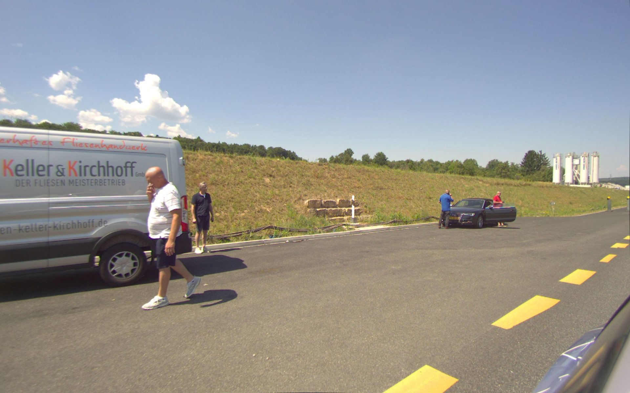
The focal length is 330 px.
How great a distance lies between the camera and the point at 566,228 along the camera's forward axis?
47.8 feet

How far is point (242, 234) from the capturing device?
1027 cm

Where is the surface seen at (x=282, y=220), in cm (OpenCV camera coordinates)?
(-114, 106, 1315)

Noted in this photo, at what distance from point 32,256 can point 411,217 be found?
603 inches

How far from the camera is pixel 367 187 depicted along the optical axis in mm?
19508

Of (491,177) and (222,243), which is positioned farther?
(491,177)

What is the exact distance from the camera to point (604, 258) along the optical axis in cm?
746

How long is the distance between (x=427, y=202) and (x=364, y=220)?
7085 mm

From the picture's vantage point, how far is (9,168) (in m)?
4.65

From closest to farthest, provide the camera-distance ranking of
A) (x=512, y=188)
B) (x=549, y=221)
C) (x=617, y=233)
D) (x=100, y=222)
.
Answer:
(x=100, y=222)
(x=617, y=233)
(x=549, y=221)
(x=512, y=188)

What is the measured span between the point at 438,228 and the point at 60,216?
1369 centimetres

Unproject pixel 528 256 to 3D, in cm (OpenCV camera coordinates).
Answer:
(530, 149, 793)

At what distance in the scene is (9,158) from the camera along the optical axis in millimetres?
4666

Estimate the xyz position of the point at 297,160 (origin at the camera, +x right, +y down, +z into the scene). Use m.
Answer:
(-0.78, -1.78, 18.59)

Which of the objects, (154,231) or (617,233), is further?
(617,233)

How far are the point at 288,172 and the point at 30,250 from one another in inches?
501

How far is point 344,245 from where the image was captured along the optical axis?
9.52 m

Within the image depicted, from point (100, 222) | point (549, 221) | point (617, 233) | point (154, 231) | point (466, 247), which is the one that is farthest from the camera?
point (549, 221)

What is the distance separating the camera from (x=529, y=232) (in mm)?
13157

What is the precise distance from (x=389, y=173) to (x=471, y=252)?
14858mm

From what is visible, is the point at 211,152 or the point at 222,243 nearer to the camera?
the point at 222,243

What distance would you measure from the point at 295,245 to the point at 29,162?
6.41 meters

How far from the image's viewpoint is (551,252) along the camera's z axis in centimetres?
834
